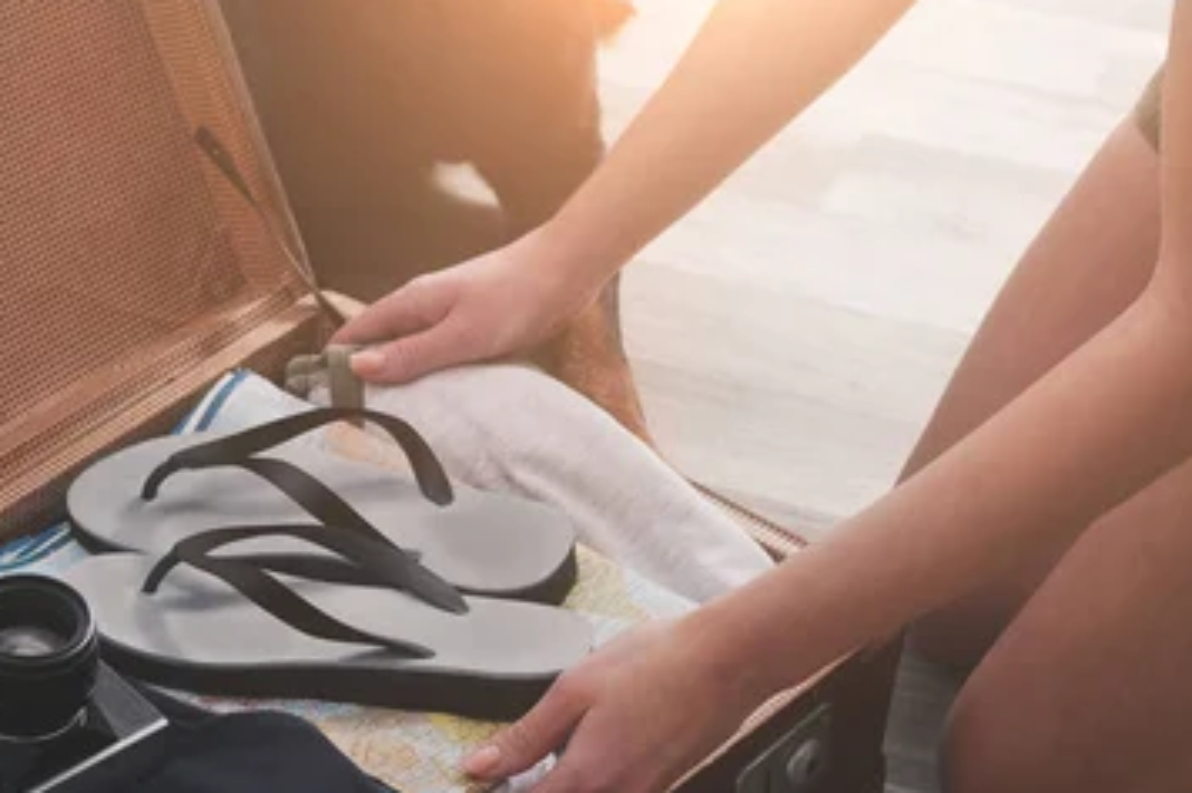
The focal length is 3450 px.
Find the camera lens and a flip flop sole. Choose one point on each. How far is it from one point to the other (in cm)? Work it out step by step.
Camera lens: pixel (25, 657), depth ≈ 132.7 cm
Flip flop sole: pixel (329, 670), depth ≈ 147.0 cm
Offset in the image plane ≈ 11.0 cm
Depth offset = 147.0 - 132.7 = 14.3 cm
Straight-line distance = √(offset in the image plane² + depth offset²) = √(11.0² + 14.3²) = 18.0 cm
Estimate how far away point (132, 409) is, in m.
1.623
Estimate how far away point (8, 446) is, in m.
1.582
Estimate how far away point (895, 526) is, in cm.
138.0
